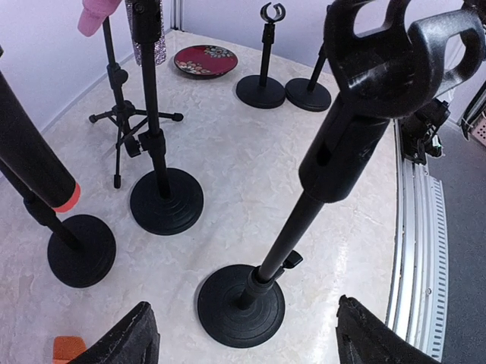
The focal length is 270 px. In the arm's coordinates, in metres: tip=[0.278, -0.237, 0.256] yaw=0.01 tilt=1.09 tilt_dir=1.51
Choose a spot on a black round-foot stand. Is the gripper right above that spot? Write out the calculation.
Black round-foot stand: pixel (237, 327)
Where the gripper would land: (224, 340)
Offset right in the image ≈ 0.015 m
Offset up in the image ≈ 0.016 m
Image right, in the arm's axes = (cos(yaw), sin(yaw)) = (cos(0.01), sin(0.01)) = (1.000, 0.010)
Image up, in the arm's axes = (-sin(yaw), cos(yaw)) = (-0.010, 1.000)
Move = offset right · image right + offset up · image up = 0.015 · (1.000, 0.010) + 0.016 · (-0.010, 1.000) = (0.015, 0.016) m
Target = tip + move = (0.278, -0.237) + (0.015, 0.016) = (0.293, -0.221) m
Length of the move = √(0.015² + 0.016²) = 0.022 m
Lined up (within 0.02 m)? 0.022 ≥ 0.02, so no
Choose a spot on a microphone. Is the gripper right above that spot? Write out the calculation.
Microphone: pixel (161, 51)
Where the gripper would land: (224, 340)
Offset right in the image ≈ -0.085 m
Offset up in the image ≈ 0.262 m
Image right, in the arm's axes = (cos(yaw), sin(yaw)) = (cos(0.01), sin(0.01)) = (1.000, 0.010)
Image up, in the arm's axes = (-sin(yaw), cos(yaw)) = (-0.010, 1.000)
Move = offset right · image right + offset up · image up = -0.085 · (1.000, 0.010) + 0.262 · (-0.010, 1.000) = (-0.088, 0.261) m
Target = tip + move = (0.278, -0.237) + (-0.088, 0.261) = (0.190, 0.024) m
Length of the move = √((-0.088)² + 0.261²) = 0.275 m
Lined up (within 0.02 m)? 0.275 ≥ 0.02, so no
